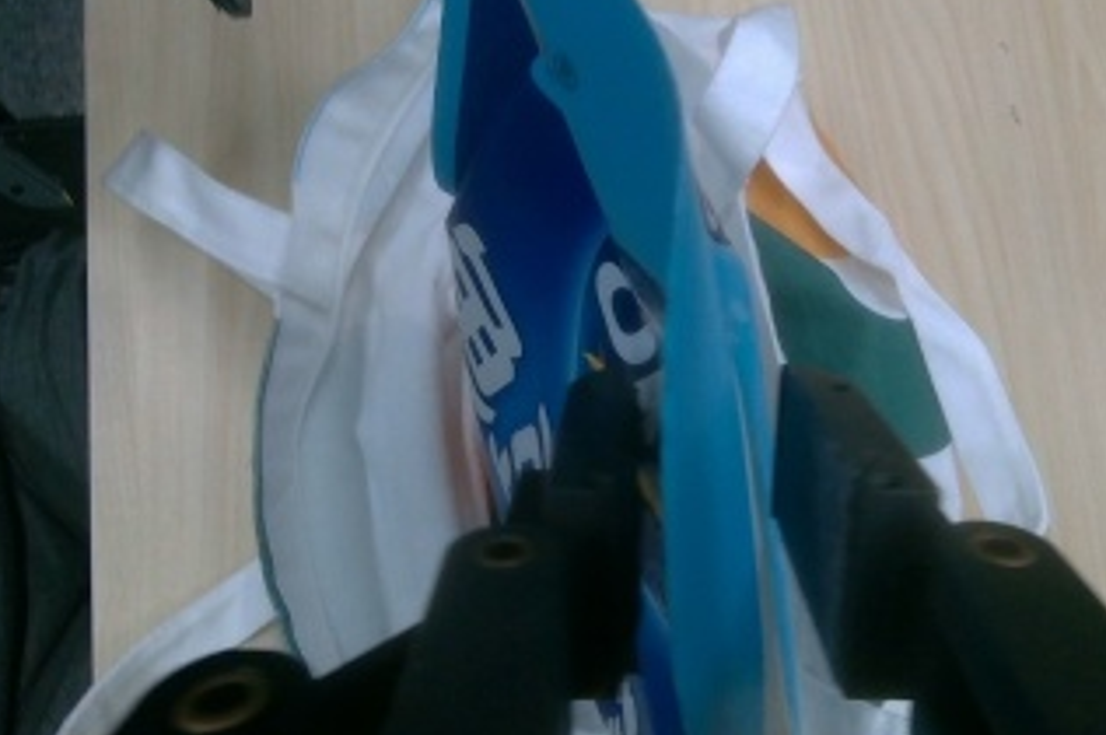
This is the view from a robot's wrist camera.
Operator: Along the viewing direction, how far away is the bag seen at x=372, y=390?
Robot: 256 mm
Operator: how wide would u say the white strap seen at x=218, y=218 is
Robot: 20 mm
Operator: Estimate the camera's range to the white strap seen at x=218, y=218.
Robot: 236 mm
